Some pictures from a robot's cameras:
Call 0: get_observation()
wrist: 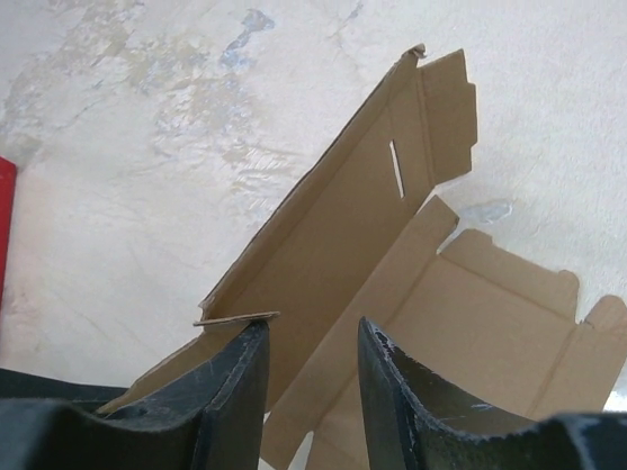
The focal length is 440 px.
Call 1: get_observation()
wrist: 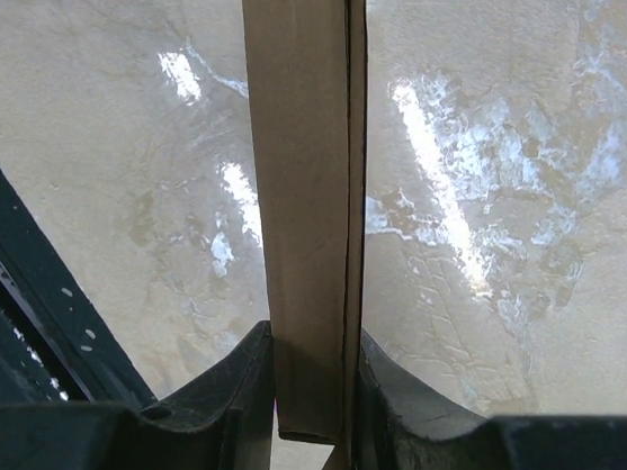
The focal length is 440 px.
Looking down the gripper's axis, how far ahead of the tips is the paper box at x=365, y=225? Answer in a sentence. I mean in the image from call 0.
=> The forward offset of the paper box at x=365, y=225 from the gripper's fingertips along the tool axis is 2.8 inches.
